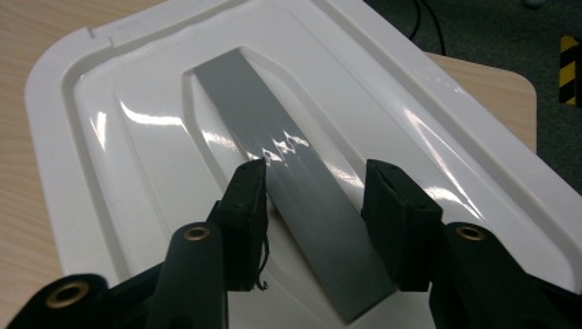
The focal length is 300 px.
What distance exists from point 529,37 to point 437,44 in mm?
370

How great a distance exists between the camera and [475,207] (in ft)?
0.516

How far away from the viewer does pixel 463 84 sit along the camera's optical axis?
0.300 metres

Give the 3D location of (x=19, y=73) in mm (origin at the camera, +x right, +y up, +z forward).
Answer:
(-293, 98, 321)

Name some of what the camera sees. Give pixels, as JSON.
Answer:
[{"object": "grey strip handle", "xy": [288, 185]}, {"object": "glossy white plastic box lid", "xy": [172, 124]}]

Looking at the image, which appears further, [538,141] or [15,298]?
[538,141]

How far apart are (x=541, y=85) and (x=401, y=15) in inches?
23.20

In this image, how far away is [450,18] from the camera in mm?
1242

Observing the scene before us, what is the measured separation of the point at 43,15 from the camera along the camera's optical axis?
0.361m

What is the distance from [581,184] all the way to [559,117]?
0.816 ft

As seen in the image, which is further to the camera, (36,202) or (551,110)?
(551,110)

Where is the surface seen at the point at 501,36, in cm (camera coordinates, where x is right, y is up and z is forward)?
(84.9, 51.5, 118.9)

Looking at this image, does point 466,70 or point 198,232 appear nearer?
point 198,232

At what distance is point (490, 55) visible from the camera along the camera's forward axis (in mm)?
1148

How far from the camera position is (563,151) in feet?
3.129

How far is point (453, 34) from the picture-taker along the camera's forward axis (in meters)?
1.200

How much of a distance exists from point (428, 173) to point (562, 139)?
1148 mm

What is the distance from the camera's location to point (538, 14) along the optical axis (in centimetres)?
123.7
